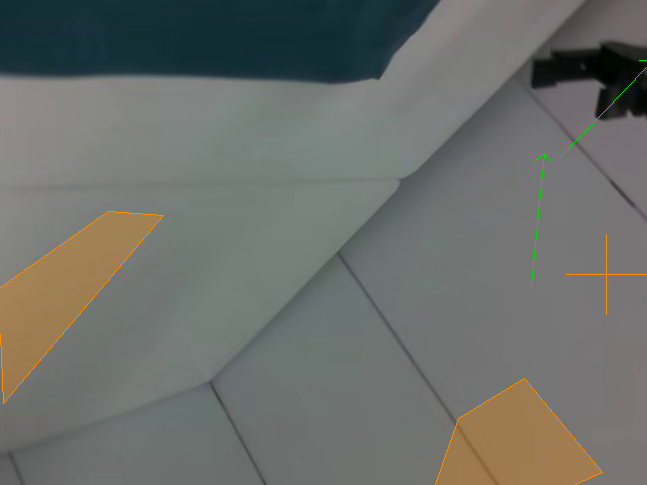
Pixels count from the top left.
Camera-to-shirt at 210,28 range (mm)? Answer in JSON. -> {"answer_mm": 457}
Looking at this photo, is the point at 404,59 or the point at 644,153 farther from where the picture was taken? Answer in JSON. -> {"answer": "point at 644,153"}
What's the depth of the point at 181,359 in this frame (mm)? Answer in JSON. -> {"answer_mm": 1065}
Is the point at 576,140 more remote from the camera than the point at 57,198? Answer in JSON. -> {"answer": true}
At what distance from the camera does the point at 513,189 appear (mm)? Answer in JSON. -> {"answer_mm": 948}
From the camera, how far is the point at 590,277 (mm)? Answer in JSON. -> {"answer_mm": 897}
